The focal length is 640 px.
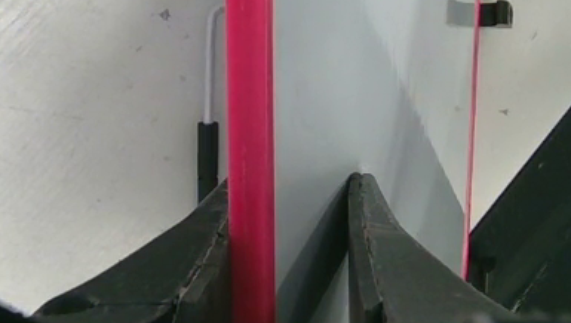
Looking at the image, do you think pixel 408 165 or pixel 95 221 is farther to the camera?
pixel 95 221

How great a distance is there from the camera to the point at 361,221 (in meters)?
0.110

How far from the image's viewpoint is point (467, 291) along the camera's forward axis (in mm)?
82

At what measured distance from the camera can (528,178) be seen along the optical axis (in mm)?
401

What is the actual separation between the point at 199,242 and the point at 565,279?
39.0cm

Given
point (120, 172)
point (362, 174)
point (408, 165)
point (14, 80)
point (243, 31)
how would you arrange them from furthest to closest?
1. point (120, 172)
2. point (14, 80)
3. point (408, 165)
4. point (362, 174)
5. point (243, 31)

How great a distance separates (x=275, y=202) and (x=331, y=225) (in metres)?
0.029

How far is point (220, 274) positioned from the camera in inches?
3.89

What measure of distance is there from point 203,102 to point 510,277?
23.1 cm

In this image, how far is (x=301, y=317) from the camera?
125 mm

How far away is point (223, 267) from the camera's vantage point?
101 millimetres

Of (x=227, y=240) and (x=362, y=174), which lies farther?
(x=362, y=174)

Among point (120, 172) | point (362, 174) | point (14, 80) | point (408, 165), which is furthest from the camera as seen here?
point (120, 172)

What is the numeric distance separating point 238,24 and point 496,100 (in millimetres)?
315

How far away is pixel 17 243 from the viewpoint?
30.2 cm

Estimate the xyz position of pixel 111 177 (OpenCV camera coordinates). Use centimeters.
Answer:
(-8.1, 0.7, 31.0)

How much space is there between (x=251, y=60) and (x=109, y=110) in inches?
8.65

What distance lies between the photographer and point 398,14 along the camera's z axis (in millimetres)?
162

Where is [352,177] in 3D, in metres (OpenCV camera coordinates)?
(0.015, 0.003, 0.140)

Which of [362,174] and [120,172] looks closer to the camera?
[362,174]

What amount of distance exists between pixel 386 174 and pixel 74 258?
0.647 feet

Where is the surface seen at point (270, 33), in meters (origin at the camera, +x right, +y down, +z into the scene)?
(-0.002, -0.020, 0.099)

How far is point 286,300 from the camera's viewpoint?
117 mm
